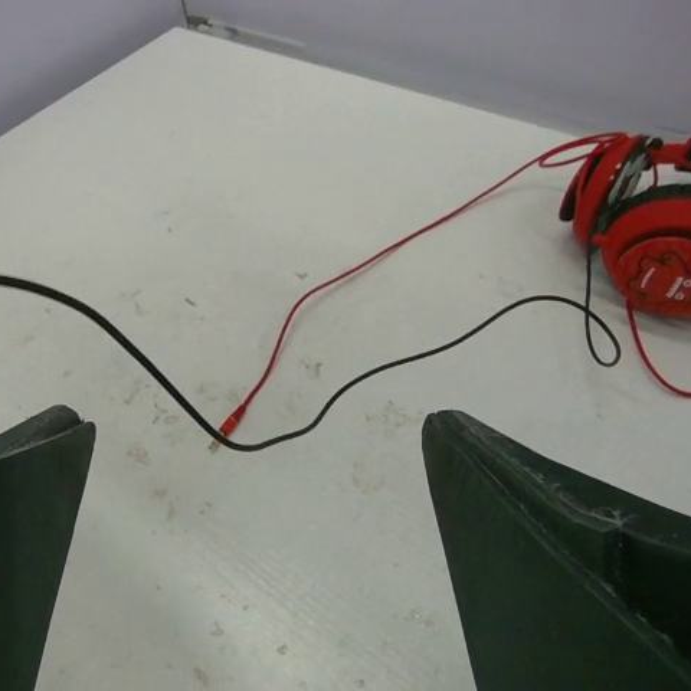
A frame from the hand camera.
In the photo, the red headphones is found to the right of the gripper.
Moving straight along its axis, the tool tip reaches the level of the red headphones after 0.211 metres.
